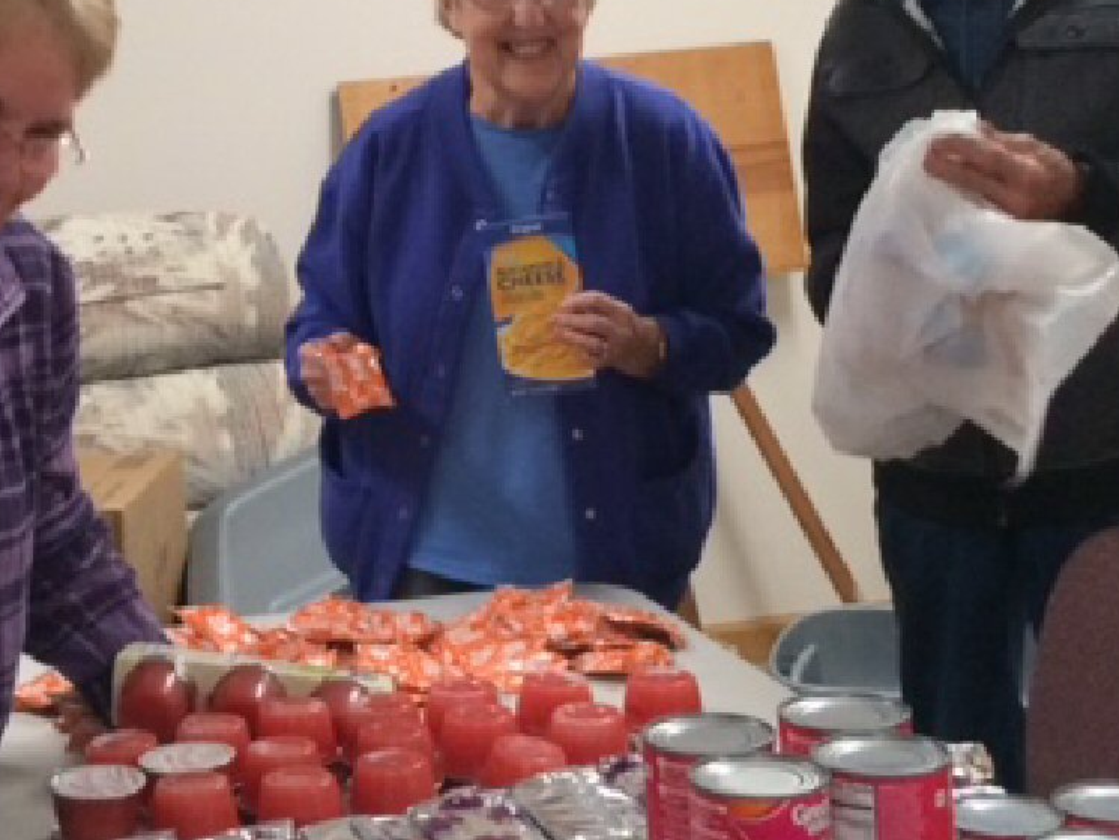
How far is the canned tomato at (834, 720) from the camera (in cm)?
130.0
